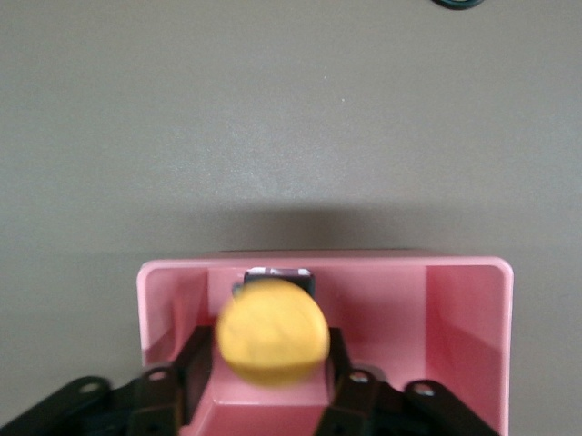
Question: From where the camera stands, is the pink box at pixel (455, 309) or the spot at pixel (273, 331) closer?
Answer: spot at pixel (273, 331)

Question: Does the camera see the point at (182, 239) at a greater distance than the point at (290, 373)? Yes or no?
Answer: yes

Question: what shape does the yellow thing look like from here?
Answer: it looks round, like a circle or a ball.

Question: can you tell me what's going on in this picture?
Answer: a black gripper is reaching over an open pink bin, with a yellow object between its fingers. there's a dark object with some white on it behind the yellow one, and the bin sits on a plain grey surface.

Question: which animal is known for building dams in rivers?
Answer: the beaver

Question: How far away from the viewer does the point at (5, 244) sit? Measure in millimeters. Just the number.
Answer: 207

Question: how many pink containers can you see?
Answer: there's just one pink container.

Question: Estimate the true distance between the spot at pixel (273, 331) and the pink box at pixel (455, 309). Measure in millimeters. Just the number.
Answer: 99

